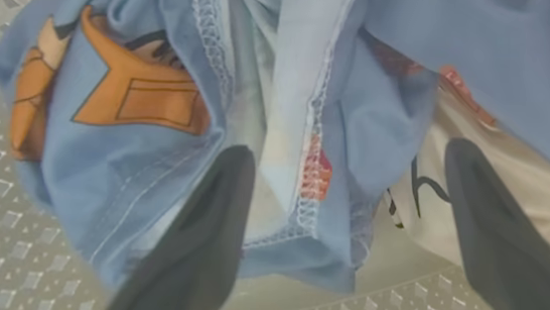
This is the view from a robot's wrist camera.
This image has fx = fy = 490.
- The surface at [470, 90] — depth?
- The surface at [470, 90] sits about 14.6 cm away.
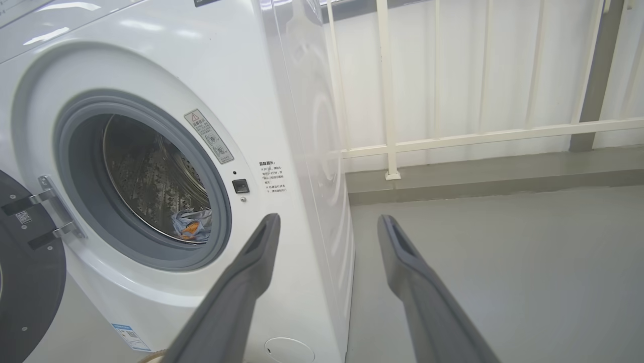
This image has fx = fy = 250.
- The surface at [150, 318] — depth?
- The surface at [150, 318] sits about 55.5 cm away.
